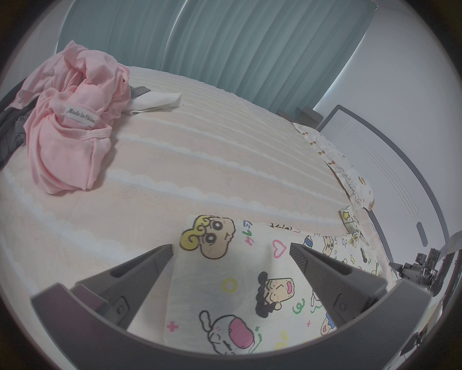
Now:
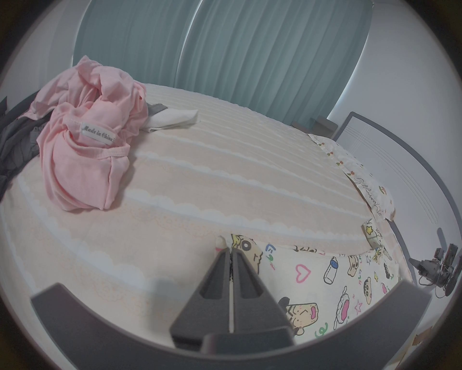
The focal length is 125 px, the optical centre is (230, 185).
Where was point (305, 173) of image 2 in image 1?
[285, 159]
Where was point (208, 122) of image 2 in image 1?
[191, 106]
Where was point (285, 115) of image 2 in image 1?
[271, 103]
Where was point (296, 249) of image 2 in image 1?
[271, 226]
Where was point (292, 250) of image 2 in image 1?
[268, 226]
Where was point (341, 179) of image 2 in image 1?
[322, 167]
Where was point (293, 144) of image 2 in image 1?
[276, 132]
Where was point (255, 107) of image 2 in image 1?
[241, 93]
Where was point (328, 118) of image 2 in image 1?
[314, 109]
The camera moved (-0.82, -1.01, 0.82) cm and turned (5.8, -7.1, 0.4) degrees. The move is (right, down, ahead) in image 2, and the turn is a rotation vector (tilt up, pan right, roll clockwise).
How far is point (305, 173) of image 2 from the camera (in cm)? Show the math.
Same point in image 1: (285, 159)
Lens distortion: too large to triangulate
Depth by eye ≈ 31.3 cm
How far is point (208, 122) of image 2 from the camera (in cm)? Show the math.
Same point in image 1: (191, 106)
Lens distortion: too large to triangulate
Depth by eye ≈ 35.1 cm
